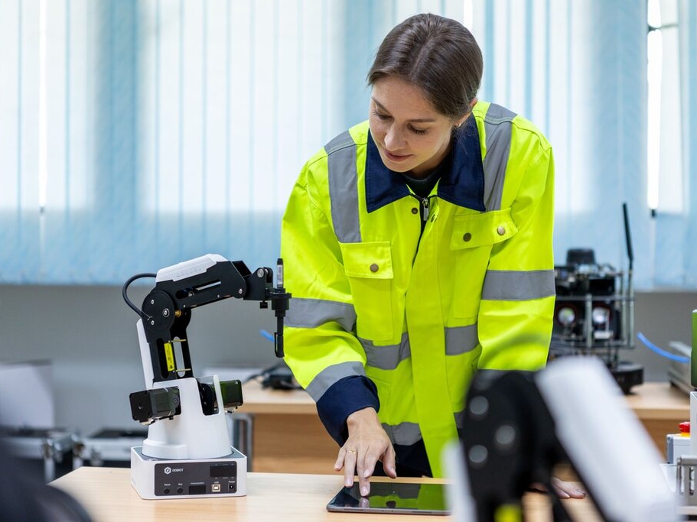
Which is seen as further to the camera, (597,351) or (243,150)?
(243,150)

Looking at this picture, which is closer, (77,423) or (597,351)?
(597,351)

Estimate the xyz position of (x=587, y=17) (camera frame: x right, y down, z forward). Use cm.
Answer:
(88, -89, 308)

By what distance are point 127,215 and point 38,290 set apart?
0.50m

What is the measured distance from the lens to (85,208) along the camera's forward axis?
126 inches

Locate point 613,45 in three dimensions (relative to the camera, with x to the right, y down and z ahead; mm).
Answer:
(960, -782, 3052)

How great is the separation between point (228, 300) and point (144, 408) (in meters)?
1.81

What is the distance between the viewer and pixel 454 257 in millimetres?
1664

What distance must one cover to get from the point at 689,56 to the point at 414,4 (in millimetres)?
1008

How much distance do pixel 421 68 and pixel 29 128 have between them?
7.30ft

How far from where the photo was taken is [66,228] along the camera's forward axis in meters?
3.20

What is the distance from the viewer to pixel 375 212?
1.65 m

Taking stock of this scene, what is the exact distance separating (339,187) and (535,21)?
176 centimetres

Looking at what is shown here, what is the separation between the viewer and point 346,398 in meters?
1.50

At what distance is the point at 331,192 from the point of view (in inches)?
65.1

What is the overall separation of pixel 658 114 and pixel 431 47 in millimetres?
1868

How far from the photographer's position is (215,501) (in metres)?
1.41

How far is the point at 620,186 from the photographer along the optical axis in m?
3.03

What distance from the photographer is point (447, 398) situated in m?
1.67

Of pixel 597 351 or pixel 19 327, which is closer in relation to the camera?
pixel 597 351

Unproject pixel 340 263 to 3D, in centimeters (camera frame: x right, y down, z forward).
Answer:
(-2, 0, 167)
